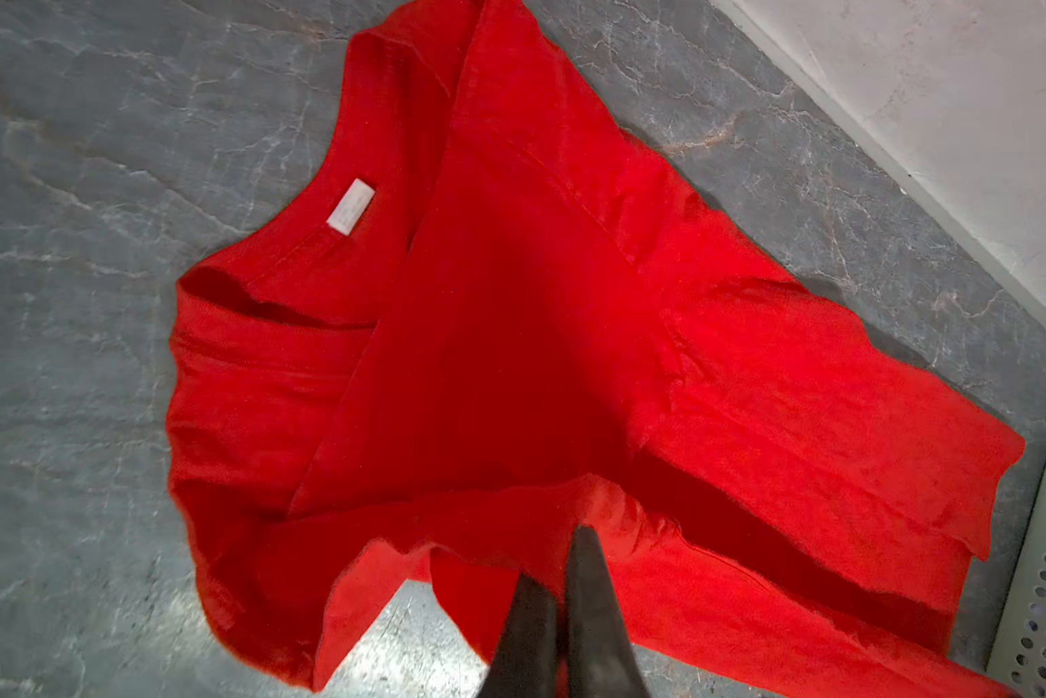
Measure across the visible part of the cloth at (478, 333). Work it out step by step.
Real size ≈ 46.1 cm
Edges: (179, 313), (896, 362)
Size in pixels = √((896 - 179)² + (362 - 313)²) = 719 px
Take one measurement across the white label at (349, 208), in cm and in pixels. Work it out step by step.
Real size ≈ 2.6 cm
Edges: (335, 230), (366, 185)
Size in pixels = √((366 - 335)² + (230 - 185)²) = 55 px
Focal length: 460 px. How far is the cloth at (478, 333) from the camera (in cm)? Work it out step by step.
Depth = focal length × real size / size in pixels = 460 × 46.1 / 719 = 29.5 cm
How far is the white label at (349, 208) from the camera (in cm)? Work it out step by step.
Depth = focal length × real size / size in pixels = 460 × 2.6 / 55 = 21.7 cm
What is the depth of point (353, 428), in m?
0.235
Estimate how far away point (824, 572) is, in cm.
35.8
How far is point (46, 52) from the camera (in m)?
0.197
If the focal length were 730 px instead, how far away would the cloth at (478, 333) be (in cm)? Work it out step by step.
Depth = focal length × real size / size in pixels = 730 × 46.1 / 719 = 46.8 cm
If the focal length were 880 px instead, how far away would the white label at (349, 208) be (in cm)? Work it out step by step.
Depth = focal length × real size / size in pixels = 880 × 2.6 / 55 = 41.6 cm
